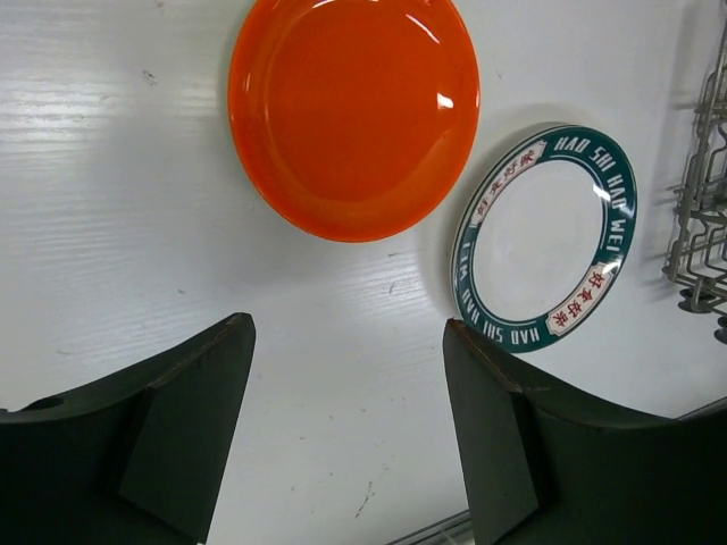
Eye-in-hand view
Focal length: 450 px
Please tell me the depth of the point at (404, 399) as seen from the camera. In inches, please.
About 14.4 in
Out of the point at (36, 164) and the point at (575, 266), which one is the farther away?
The point at (575, 266)
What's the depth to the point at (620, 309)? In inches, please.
About 17.5 in
